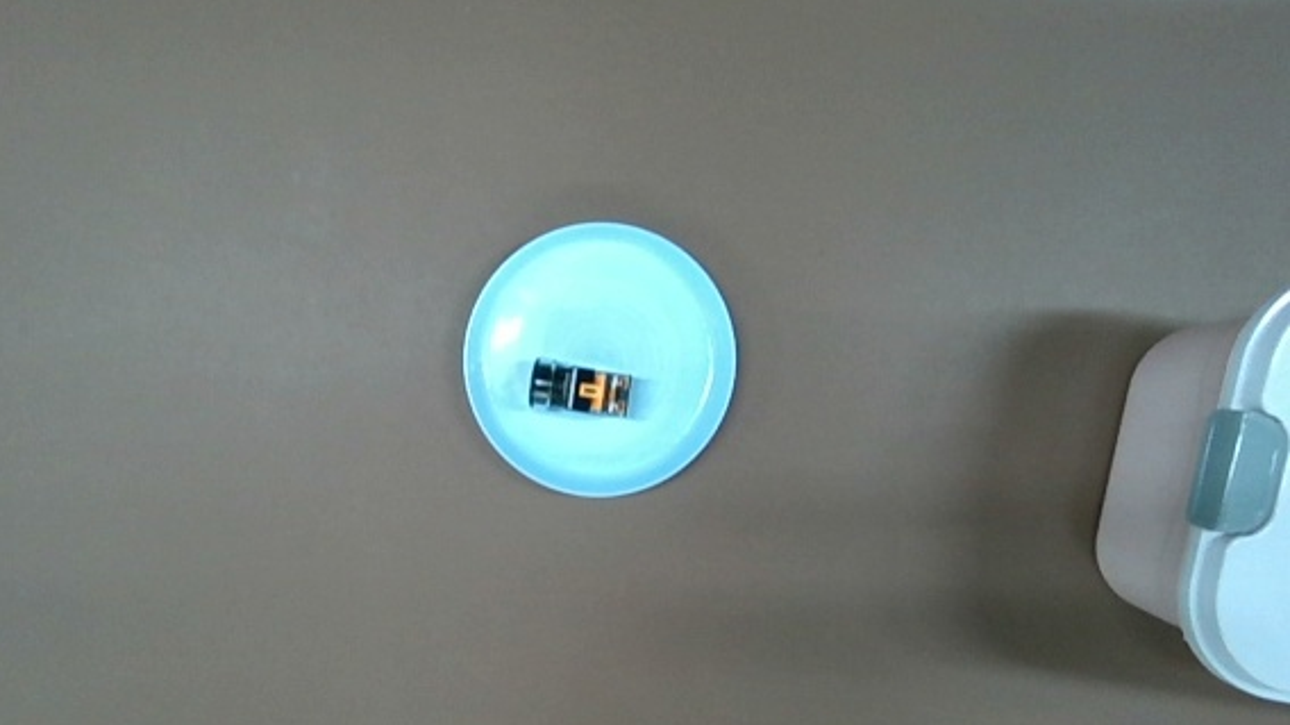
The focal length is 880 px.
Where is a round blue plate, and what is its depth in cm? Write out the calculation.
Location: (609, 278)
Opposite edges: (462, 360), (736, 360)
Apparent size = 736 - 462 = 274 px
Actual size ≈ 18.9 cm
Depth = focal length × actual size / apparent size = 880 × 18.9 / 274 = 60.7 cm
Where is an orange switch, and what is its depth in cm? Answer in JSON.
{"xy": [587, 392], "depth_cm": 58.5}
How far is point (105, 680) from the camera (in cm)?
64.6
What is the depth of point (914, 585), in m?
0.628
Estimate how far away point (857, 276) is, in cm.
60.9
